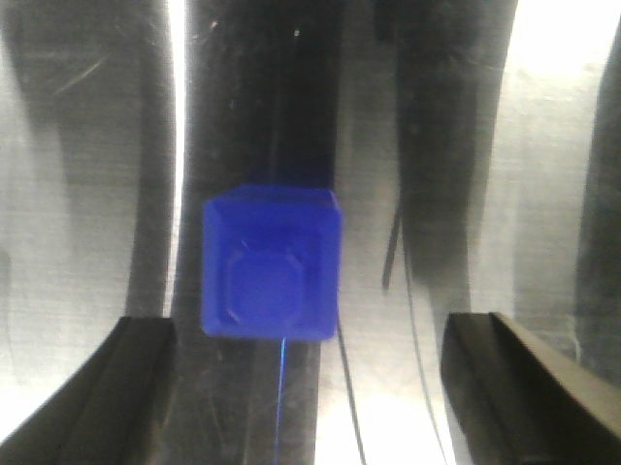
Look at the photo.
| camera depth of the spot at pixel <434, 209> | 8.7 in |
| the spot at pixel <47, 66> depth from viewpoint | 8.5 in |
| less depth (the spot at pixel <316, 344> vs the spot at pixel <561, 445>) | The spot at pixel <561, 445> |
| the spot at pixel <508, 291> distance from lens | 8.8 in |
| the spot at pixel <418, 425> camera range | 9.2 in |
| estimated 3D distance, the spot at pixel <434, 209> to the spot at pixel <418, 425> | 4.1 in |
